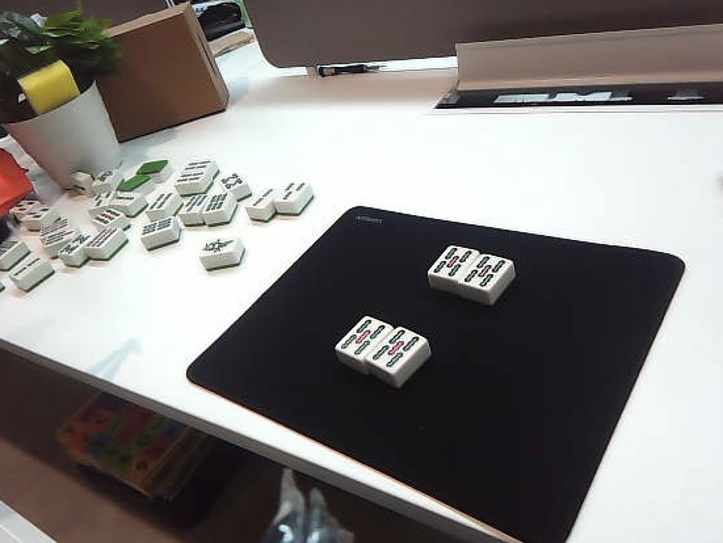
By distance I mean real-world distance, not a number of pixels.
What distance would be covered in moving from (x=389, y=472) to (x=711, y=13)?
0.691m

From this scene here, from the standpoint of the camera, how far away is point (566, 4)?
81.5cm

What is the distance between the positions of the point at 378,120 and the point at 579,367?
1.831 ft

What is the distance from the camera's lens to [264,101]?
109.5 centimetres

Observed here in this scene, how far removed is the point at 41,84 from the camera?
2.940 feet

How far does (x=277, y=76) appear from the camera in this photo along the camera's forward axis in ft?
3.876

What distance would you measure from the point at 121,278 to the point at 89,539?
974 mm

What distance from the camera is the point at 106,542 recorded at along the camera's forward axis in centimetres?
138.3

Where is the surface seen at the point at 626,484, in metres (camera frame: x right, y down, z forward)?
(0.165, 0.133, 0.373)

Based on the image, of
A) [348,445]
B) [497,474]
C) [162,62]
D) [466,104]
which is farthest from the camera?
[162,62]

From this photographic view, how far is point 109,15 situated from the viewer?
123.0 centimetres

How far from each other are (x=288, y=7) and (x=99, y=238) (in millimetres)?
536

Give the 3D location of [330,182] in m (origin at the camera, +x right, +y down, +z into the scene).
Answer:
(-0.042, -0.117, 0.787)

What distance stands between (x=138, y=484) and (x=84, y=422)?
0.284m

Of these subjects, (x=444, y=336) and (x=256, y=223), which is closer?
(x=444, y=336)

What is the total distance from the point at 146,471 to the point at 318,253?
86.6cm

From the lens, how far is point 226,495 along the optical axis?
55.01 inches

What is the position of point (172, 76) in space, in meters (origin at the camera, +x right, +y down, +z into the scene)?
(-0.334, -0.344, 1.061)

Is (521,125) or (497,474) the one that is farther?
(521,125)

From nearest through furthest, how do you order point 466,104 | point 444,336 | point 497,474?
1. point 497,474
2. point 444,336
3. point 466,104

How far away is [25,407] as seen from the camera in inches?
72.72

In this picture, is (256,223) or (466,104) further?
(466,104)

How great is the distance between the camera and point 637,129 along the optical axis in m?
0.687
